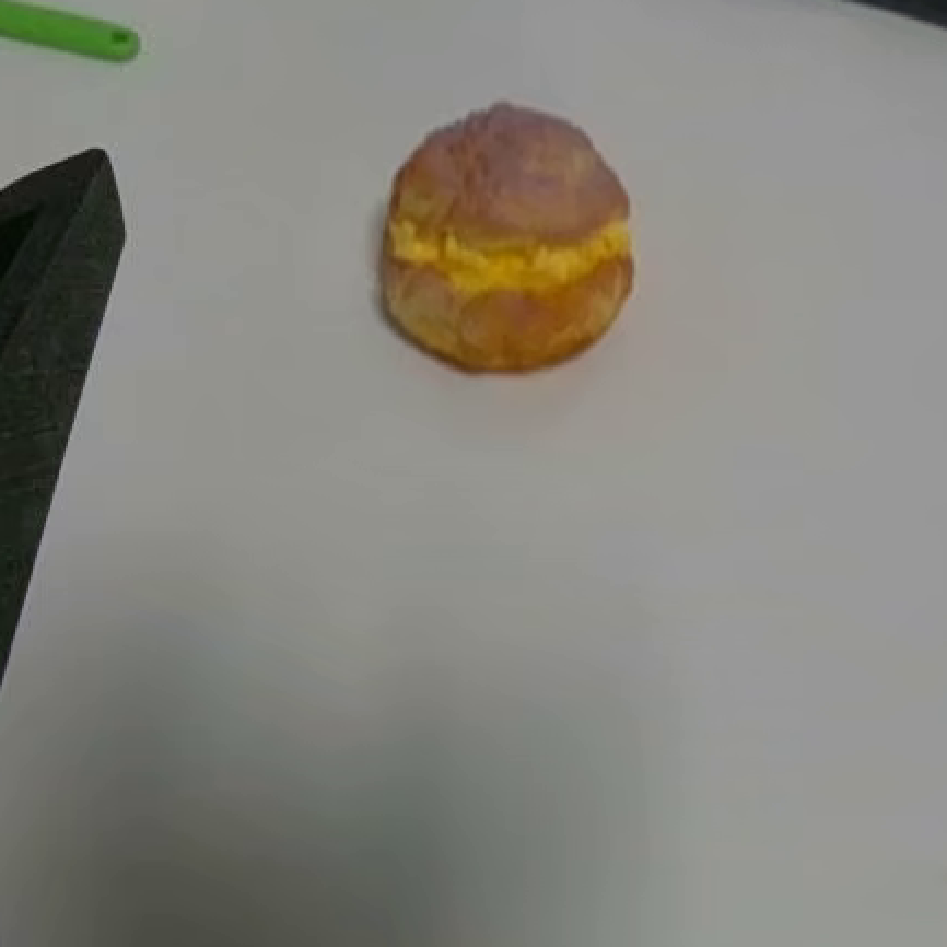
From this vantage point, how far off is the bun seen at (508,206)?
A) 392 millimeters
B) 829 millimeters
A) 392 millimeters
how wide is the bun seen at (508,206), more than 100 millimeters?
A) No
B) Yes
A) No
